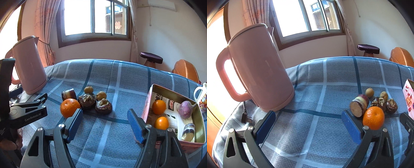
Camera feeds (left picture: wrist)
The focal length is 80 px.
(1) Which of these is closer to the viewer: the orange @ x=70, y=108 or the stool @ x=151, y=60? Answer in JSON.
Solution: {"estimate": "orange"}
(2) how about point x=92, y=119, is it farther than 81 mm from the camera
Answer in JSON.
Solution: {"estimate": true}
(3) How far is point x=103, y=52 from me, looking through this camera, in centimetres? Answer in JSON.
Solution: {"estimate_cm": 137.0}
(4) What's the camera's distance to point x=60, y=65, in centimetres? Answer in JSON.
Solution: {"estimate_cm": 31.0}
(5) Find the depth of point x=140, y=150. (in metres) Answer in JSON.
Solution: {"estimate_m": 0.103}
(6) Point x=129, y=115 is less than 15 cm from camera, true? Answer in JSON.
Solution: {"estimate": true}
